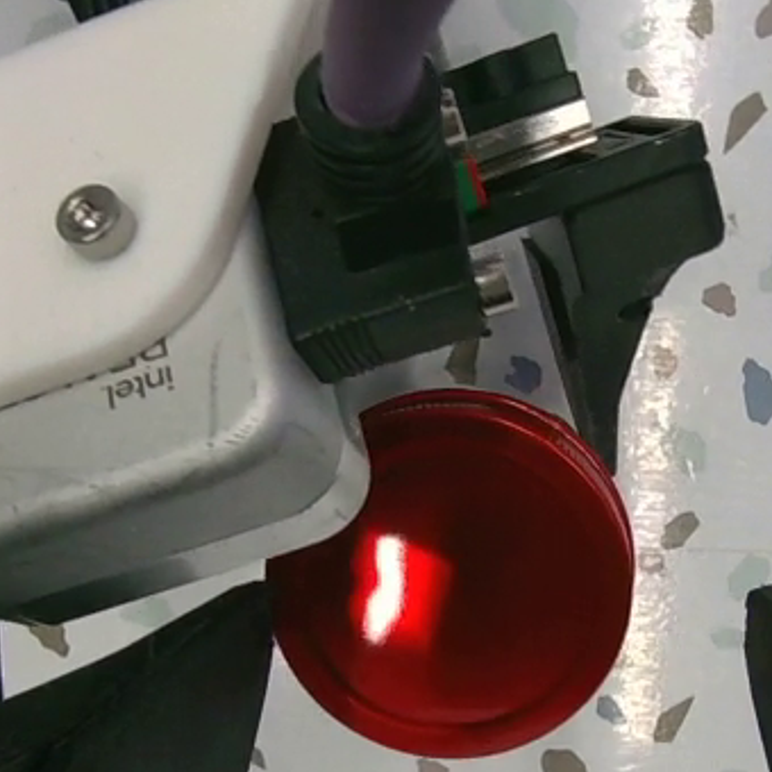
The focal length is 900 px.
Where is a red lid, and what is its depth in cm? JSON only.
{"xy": [457, 621], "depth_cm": 15.1}
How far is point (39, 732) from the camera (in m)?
0.085
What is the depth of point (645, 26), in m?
0.249
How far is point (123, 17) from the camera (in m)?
0.074
